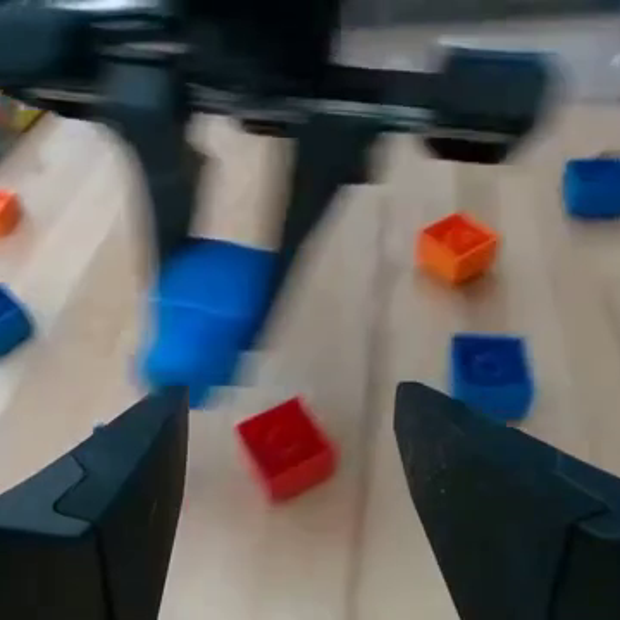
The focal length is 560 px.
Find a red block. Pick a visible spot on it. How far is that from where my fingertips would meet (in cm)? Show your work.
Where the fingertips would meet: pixel (287, 412), depth: about 11.0 cm
Red block: pixel (283, 450), depth: about 23.4 cm
Ahead = object depth - fingertip depth = 23.4 - 11.0 = 12.4 cm
Right of the fingertips: about 1.0 cm
Down from the fingertips: about 3.8 cm
Total distance = sqrt(ahead^2 + right^2 + down^2) = sqrt(12.4^2 + 1.0^2 + 3.8^2) = 13.0 cm
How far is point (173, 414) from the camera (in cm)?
9.0
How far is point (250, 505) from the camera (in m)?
0.240
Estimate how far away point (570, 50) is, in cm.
47.6
